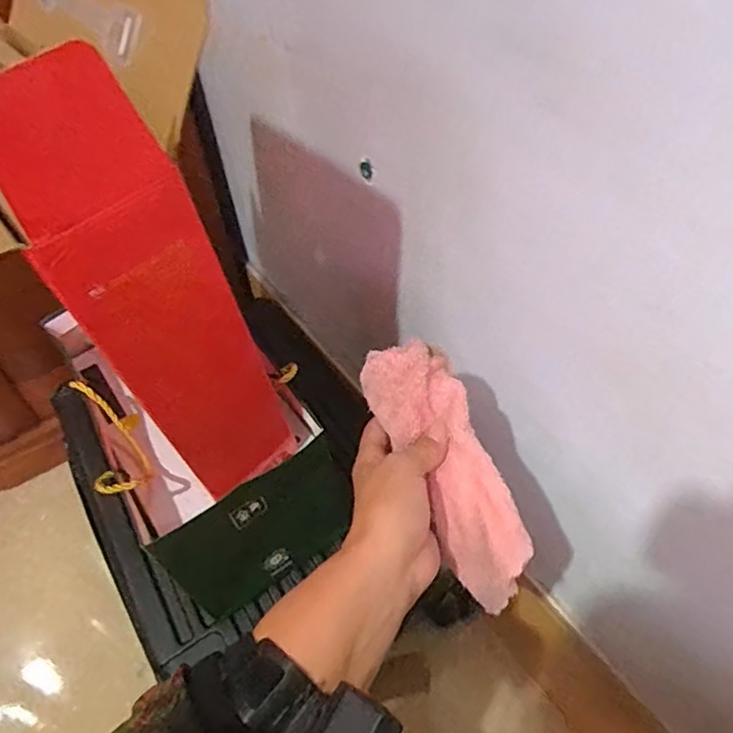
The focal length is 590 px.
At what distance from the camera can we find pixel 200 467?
473 millimetres

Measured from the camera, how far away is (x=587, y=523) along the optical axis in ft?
1.597

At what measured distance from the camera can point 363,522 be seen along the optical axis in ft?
1.136

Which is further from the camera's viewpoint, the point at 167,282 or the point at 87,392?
the point at 87,392

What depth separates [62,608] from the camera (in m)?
0.836

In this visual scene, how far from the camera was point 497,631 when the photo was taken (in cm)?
73.5

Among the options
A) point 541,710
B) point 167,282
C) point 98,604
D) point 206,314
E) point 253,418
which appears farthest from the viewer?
point 98,604

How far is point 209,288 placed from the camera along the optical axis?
372 millimetres

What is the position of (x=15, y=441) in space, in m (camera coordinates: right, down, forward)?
(-0.523, 0.112, 0.880)

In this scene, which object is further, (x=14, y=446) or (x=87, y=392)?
(x=14, y=446)

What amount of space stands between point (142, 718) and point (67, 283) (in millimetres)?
219

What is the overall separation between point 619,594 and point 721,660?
3.40 inches

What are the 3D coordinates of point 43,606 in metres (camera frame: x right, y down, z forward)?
(-0.459, 0.341, 0.840)

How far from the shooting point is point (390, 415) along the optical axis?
15.49 inches

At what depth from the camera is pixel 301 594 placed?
1.076 feet

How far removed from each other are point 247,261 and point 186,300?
65.2cm

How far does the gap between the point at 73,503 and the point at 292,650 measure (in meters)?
0.762

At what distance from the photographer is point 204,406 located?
43.4 cm

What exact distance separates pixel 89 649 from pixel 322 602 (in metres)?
0.694

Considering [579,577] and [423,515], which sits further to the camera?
[579,577]

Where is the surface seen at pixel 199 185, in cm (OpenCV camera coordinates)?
(-24.2, -26.2, 85.6)

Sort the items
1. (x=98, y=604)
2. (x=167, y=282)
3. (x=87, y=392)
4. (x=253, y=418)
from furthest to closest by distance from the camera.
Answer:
(x=98, y=604), (x=87, y=392), (x=253, y=418), (x=167, y=282)

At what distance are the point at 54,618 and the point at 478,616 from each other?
1.920 ft
